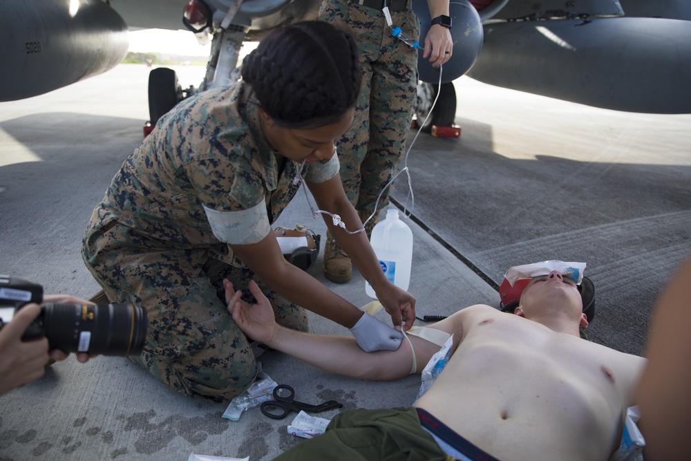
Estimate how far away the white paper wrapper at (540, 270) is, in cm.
200.8
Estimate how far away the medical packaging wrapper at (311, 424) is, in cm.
159.5
